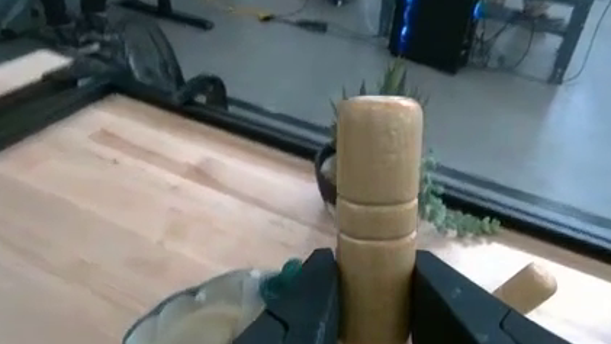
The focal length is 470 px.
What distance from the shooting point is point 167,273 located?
400 millimetres

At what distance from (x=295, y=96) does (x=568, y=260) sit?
214.9 cm

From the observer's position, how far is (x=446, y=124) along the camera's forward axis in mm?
2280

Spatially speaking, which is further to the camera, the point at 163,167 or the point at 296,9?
the point at 296,9

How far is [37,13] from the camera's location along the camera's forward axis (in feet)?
9.907

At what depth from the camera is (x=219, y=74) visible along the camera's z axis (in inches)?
104.85

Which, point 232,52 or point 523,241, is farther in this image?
point 232,52

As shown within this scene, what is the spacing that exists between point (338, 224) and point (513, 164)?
213.1cm

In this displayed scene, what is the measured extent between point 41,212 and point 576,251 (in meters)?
0.511

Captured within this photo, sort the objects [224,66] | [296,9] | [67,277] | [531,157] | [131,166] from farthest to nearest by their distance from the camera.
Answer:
[296,9]
[224,66]
[531,157]
[131,166]
[67,277]

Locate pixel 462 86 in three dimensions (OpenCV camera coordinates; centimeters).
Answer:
(89.0, -48.4, 263.2)

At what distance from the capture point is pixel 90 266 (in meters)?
0.402

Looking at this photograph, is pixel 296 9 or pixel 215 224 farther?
pixel 296 9

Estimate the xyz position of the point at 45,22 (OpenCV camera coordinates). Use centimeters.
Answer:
(-156.4, -90.1, 296.6)

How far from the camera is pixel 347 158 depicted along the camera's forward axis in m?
0.093

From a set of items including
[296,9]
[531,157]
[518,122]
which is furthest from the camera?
[296,9]

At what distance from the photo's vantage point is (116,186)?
1.602 ft

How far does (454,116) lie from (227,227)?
210.2 cm

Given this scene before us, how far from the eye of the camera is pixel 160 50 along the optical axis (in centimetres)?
188.1

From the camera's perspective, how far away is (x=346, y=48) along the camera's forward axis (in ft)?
9.985

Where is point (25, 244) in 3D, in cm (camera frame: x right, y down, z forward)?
(-24.1, 6.3, 41.9)

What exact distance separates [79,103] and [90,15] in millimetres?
2519

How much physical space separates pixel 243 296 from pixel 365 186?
144 millimetres
